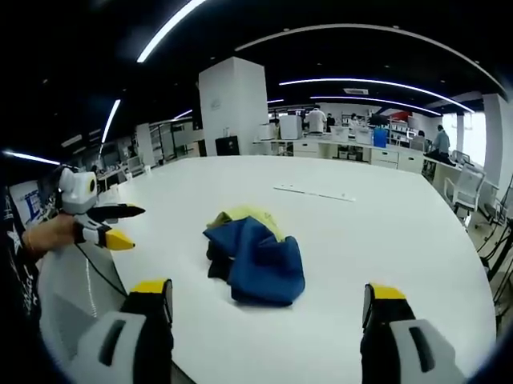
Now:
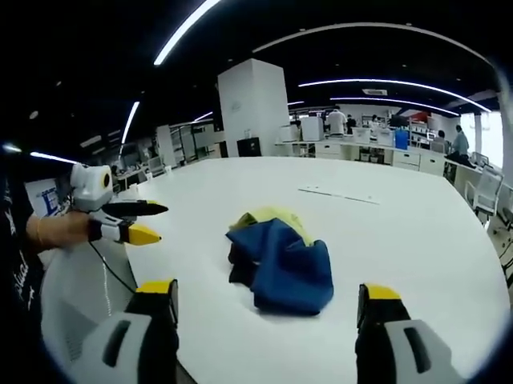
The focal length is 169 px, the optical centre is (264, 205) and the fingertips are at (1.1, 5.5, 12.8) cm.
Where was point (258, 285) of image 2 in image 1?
[234, 278]
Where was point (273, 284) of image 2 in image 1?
[248, 278]
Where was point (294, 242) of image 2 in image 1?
[266, 238]
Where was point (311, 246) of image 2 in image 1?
[282, 242]
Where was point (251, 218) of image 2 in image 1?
[226, 216]
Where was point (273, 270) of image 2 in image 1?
[248, 265]
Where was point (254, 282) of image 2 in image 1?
[230, 276]
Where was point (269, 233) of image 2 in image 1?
[243, 230]
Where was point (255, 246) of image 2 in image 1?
[230, 243]
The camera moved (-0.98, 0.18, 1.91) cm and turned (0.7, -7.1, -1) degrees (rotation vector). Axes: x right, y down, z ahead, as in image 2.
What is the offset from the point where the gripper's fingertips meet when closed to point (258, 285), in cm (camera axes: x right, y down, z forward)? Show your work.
Match in image 1: (234, 278)
Lens distortion: small
With the camera's turn undone = (234, 278) rotated by (-0.7, 7.1, 1) degrees = (254, 279)
Shift in y = 279 - 285 = -6 px, too small to triangulate
Estimated depth ≈ 20.8 cm
Right of the camera ≈ -0.8 cm
Down from the camera ≈ 10.7 cm
Offset = (right, down, depth) - fingertips = (-0.8, 10.7, 20.8) - (1.1, 5.5, 12.8) = (-1.9, 5.2, 8.0) cm
Would closing now pinch that exact spot? no
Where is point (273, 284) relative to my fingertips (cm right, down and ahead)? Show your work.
Match in image 1: (248, 278)
Lens distortion: small
With the camera's turn undone = (248, 278) rotated by (-0.7, 7.1, 1) degrees = (268, 280)
Shift in x = 268 - 273 = -5 px, too small to triangulate
Estimated depth ≈ 21.0 cm
Right of the camera ≈ 1.2 cm
Down from the camera ≈ 10.6 cm
Offset = (right, down, depth) - fingertips = (1.2, 10.6, 21.0) - (1.1, 5.5, 12.8) = (0.1, 5.1, 8.2) cm
Would closing now pinch that exact spot? no
